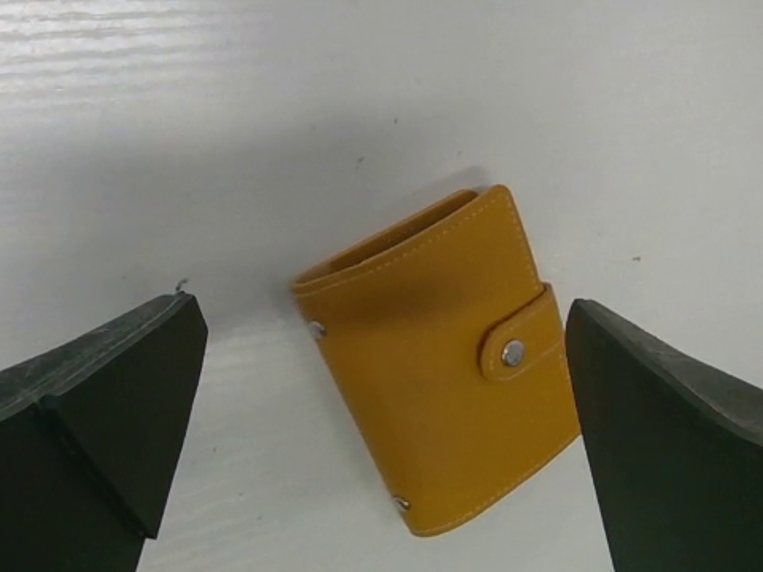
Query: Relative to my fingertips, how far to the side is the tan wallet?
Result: Roughly 0.013 m to the right for the tan wallet.
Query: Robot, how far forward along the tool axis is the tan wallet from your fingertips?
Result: 0.040 m forward.
